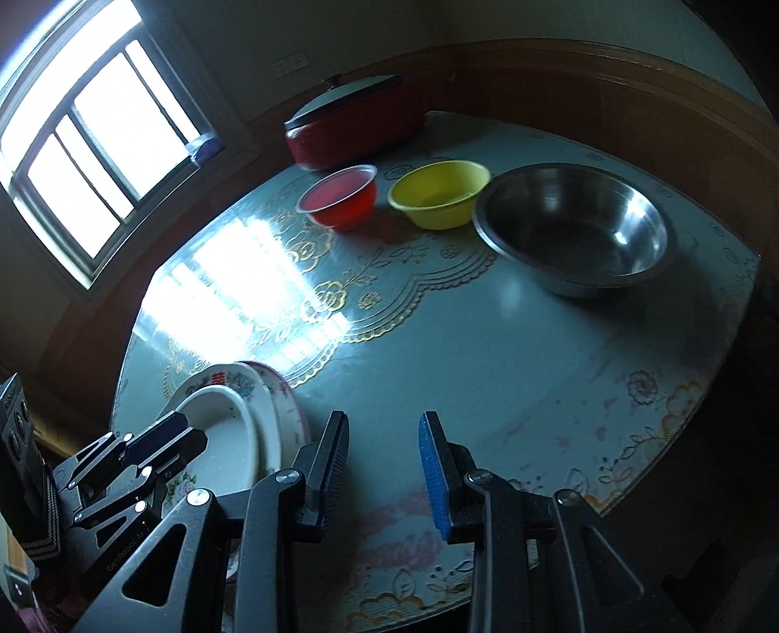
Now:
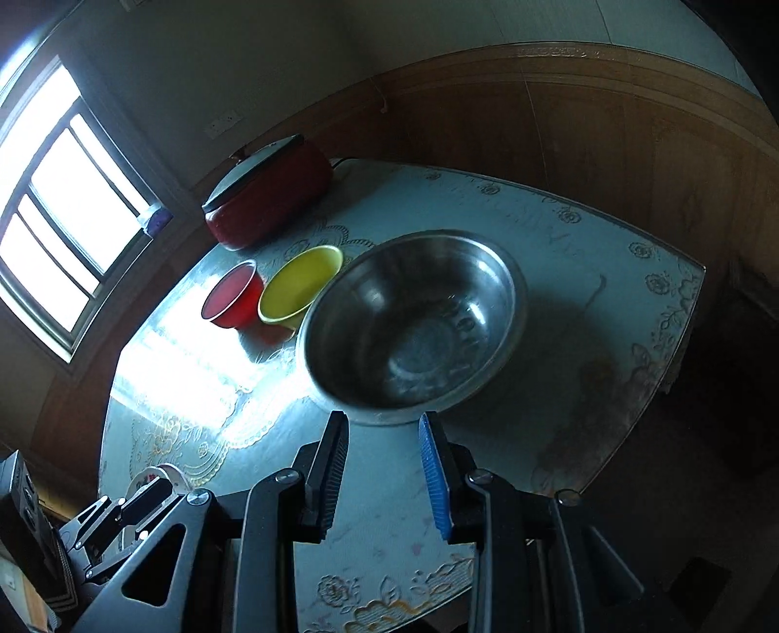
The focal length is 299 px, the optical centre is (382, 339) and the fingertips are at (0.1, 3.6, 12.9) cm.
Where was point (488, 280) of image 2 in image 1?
[632, 213]
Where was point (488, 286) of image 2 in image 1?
[631, 217]
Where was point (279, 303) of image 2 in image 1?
[410, 199]
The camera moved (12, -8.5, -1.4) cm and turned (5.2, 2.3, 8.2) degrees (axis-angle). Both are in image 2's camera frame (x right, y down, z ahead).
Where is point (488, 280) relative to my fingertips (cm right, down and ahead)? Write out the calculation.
Same point in image 1: (632, 213)
Lens distortion: too large to triangulate
Depth ≈ 22.1 cm
Right of the camera ≈ 8.3 cm
Down from the camera ≈ -4.6 cm
From the fingertips = (right, down, depth) - fingertips = (8.3, -4.6, 22.1) - (0.1, 3.6, 12.9) = (8.2, -8.2, 9.2) cm
Between the fingers? no
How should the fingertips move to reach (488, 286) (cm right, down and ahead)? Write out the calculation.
Same point in image 1: (631, 217)
Lens distortion: too large to triangulate
Depth ≈ 22.4 cm
Right of the camera ≈ 8.4 cm
Down from the camera ≈ -4.2 cm
From the fingertips = (right, down, depth) - fingertips = (8.4, -4.2, 22.4) - (0.1, 3.6, 12.9) = (8.3, -7.8, 9.5) cm
Between the fingers? no
